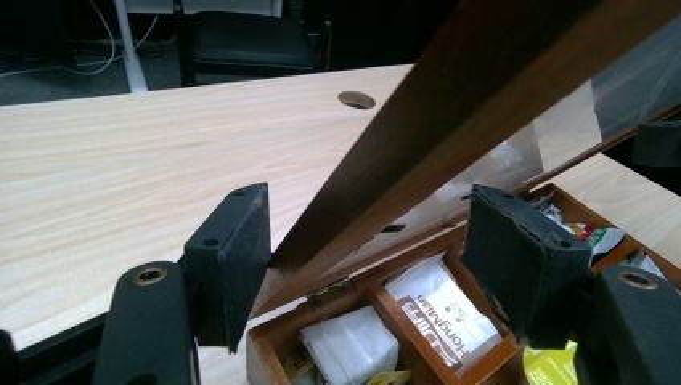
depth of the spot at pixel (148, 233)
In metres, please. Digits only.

0.24

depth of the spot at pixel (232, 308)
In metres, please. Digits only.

0.07

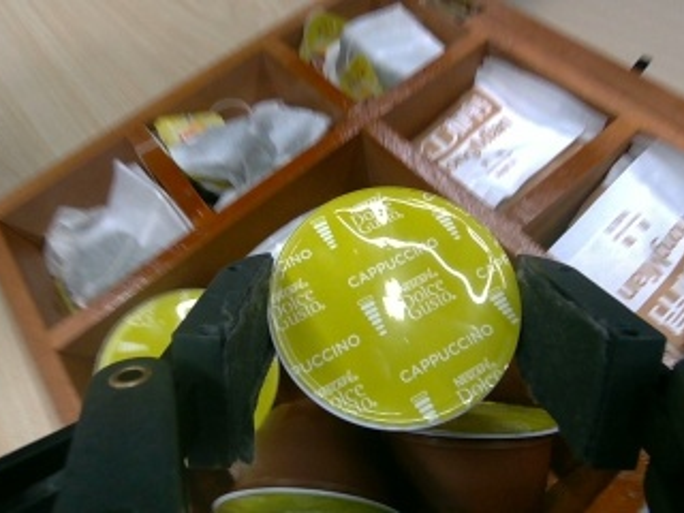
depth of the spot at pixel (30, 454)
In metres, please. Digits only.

0.06

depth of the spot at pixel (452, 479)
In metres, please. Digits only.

0.11

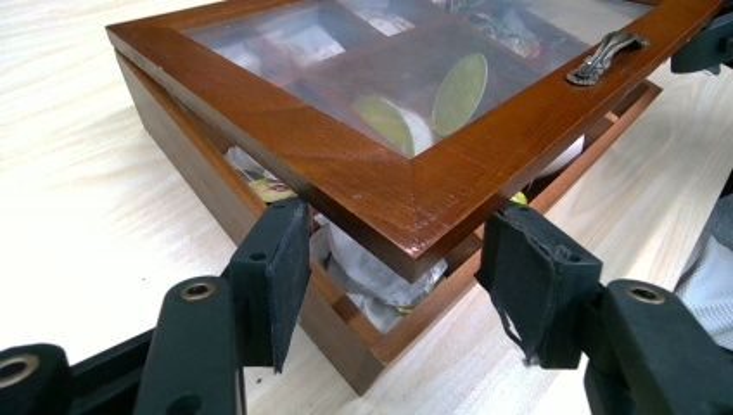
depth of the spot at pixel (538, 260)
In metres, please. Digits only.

0.08

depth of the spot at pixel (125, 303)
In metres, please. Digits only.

0.16

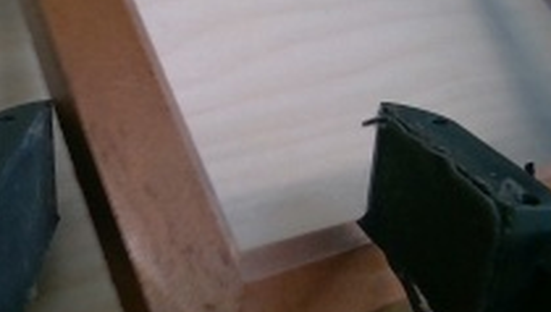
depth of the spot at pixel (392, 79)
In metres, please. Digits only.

0.22

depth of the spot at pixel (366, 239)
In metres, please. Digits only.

0.10

